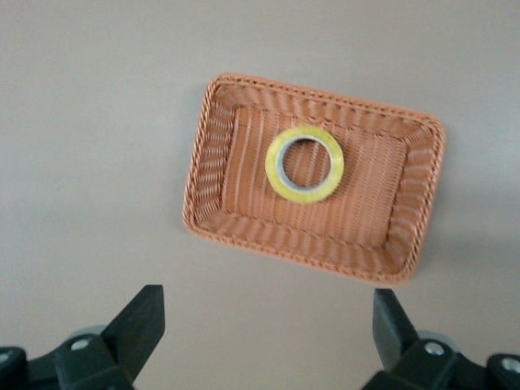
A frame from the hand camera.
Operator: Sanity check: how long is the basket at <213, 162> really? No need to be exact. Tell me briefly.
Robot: Maybe 0.35 metres.
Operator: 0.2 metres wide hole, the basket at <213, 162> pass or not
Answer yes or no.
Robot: no
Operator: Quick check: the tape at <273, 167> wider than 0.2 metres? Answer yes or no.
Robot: no
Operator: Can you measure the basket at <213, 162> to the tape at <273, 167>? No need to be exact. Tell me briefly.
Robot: Somewhere around 0.09 metres.
